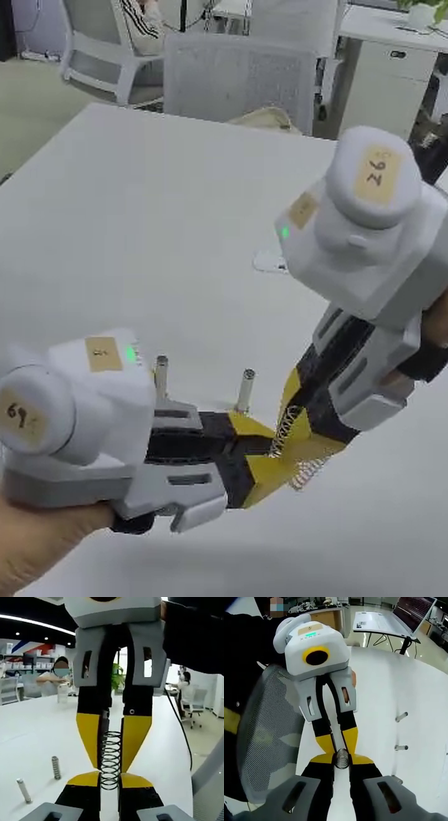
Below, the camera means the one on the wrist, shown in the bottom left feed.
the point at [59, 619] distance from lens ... 359.9 centimeters
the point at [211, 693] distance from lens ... 397.9 centimeters
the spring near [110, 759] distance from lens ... 10.9 centimeters
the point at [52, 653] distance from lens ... 560.1 centimeters
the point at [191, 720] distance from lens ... 296.4 centimeters
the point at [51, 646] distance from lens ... 548.5 centimeters
